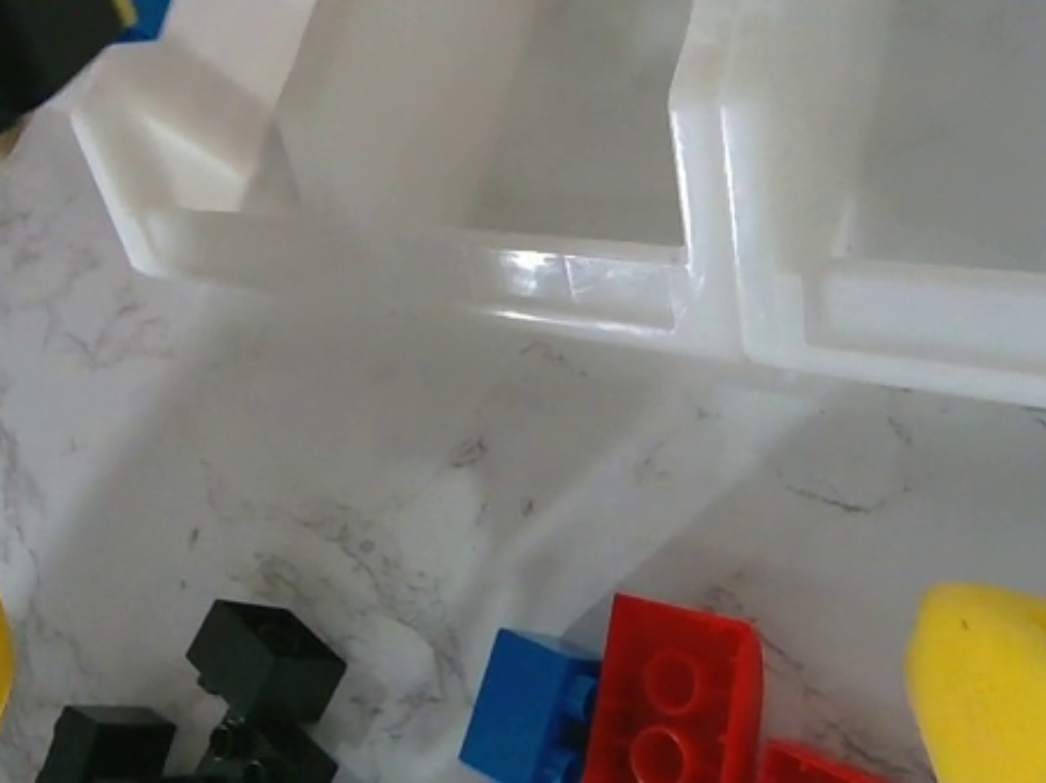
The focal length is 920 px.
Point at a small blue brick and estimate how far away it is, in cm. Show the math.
Position in the image: (524, 714)
Endpoints: (476, 706), (587, 728)
Size in pixels = √((587 − 476)² + (728 − 706)²) = 113 px
Physical size ≈ 2.6 cm
Distance from the camera = focal length × physical size ÷ size in pixels = 920 × 2.6 ÷ 113 = 21.2 cm
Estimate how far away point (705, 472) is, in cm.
23.7
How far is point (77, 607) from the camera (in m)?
0.35
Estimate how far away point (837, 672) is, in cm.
20.3
